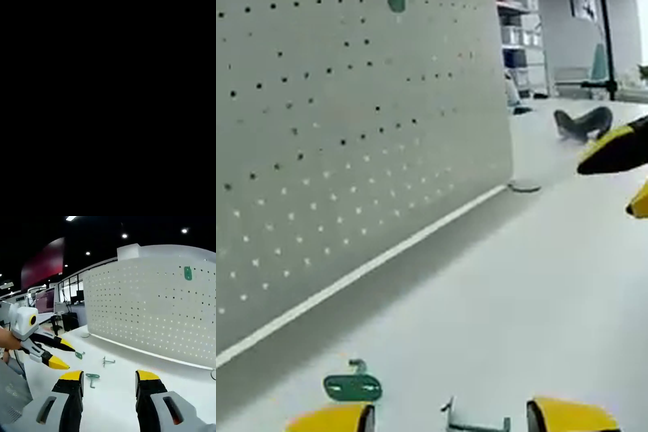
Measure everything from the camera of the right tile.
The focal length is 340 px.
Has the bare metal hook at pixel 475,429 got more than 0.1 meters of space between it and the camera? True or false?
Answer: true
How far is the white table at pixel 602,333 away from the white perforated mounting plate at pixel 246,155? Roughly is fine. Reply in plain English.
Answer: It's about 0.34 meters.
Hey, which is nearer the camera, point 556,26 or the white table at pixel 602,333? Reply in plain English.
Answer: It's the white table at pixel 602,333.
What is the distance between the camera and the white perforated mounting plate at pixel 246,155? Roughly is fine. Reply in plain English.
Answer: Estimated at 0.27 meters.
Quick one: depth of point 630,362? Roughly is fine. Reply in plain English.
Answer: Depth: 0.21 meters.
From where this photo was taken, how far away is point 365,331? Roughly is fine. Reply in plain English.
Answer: 0.30 meters, roughly.
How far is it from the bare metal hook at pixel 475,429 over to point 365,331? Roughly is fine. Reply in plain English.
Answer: About 0.15 meters, straight-line.
